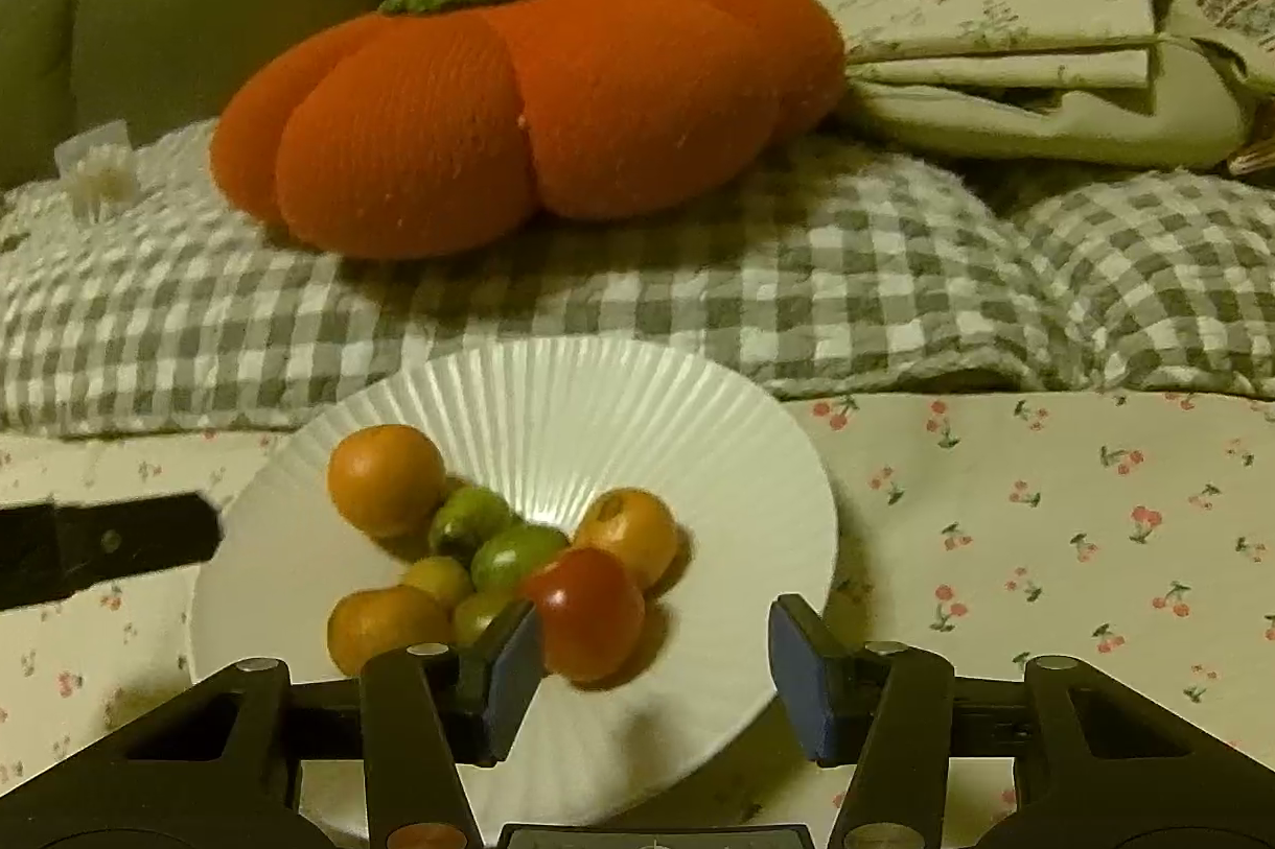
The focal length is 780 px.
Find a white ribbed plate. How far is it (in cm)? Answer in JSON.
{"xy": [554, 419], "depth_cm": 30.2}
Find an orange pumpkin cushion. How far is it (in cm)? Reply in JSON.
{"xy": [606, 98], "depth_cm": 30.3}
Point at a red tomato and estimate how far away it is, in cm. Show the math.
Location: (589, 603)
Edge pixels: (565, 551), (610, 674)
Size in pixels = √((610 − 565)² + (674 − 551)²) = 131 px
Real size ≈ 3.6 cm
Distance from the camera = focal length × real size / size in pixels = 780 × 3.6 / 131 = 21.4 cm
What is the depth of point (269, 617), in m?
0.23
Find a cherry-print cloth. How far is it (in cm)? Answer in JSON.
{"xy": [1176, 542], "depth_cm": 23.6}
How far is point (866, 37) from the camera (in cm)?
45.5
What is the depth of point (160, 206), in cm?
48.8
